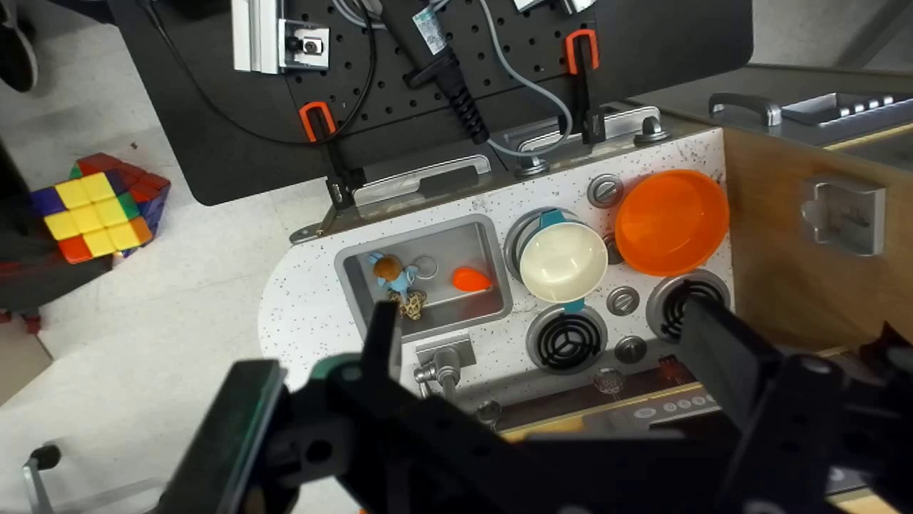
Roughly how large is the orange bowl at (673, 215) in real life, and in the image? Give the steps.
Physical span ≈ 15.8 cm
Edges: (615, 223), (728, 223)
Apparent span = 728 - 615 = 113 px
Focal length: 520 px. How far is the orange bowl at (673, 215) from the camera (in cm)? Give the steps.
Depth = focal length × physical span / apparent span = 520 × 15.8 / 113 = 72.7 cm
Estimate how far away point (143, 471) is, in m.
1.730
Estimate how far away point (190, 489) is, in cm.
8.1
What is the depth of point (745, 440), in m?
0.086
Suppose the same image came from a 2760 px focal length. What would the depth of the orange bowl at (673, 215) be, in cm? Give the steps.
Depth = focal length × physical span / apparent span = 2760 × 15.8 / 113 = 385.9 cm
